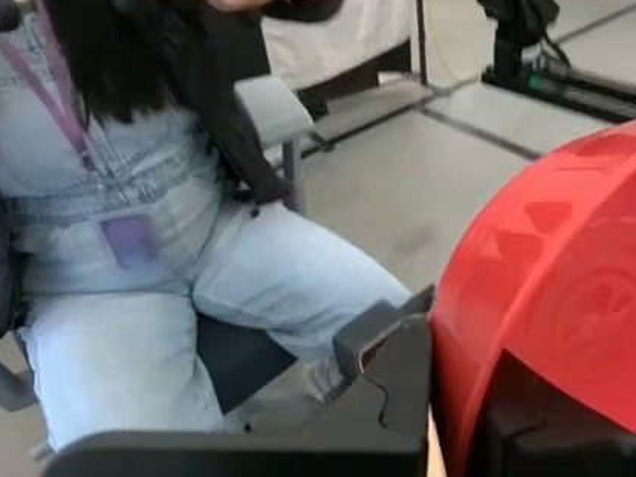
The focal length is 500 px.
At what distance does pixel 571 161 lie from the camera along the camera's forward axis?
8.3cm

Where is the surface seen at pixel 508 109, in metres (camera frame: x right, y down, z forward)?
(0.944, -0.641, 2.366)

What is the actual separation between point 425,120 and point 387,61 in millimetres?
488

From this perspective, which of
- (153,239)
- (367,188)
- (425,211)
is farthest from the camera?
(367,188)

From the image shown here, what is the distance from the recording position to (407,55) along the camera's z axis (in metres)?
2.718

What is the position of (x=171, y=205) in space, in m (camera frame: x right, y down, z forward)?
(-0.195, -0.044, 0.700)

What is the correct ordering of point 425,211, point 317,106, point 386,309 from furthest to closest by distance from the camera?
1. point 317,106
2. point 425,211
3. point 386,309

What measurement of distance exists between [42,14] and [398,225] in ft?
4.424

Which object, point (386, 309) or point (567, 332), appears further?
point (386, 309)

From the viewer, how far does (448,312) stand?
89 millimetres

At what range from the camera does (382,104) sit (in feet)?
8.491

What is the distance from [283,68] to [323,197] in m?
0.674

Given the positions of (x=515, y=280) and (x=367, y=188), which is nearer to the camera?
(x=515, y=280)

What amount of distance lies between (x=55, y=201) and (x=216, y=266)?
22.6 cm

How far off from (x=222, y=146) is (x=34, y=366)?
1.244 ft

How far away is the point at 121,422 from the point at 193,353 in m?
0.153

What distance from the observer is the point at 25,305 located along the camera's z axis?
2.417ft

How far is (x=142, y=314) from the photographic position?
70.8 centimetres

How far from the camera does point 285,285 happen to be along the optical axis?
29.12 inches

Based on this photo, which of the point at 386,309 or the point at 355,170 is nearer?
the point at 386,309

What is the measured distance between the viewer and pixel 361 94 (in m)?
2.710

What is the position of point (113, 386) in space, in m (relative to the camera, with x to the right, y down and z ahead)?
(-0.244, 0.179, 0.626)

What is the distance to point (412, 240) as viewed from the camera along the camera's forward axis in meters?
1.703
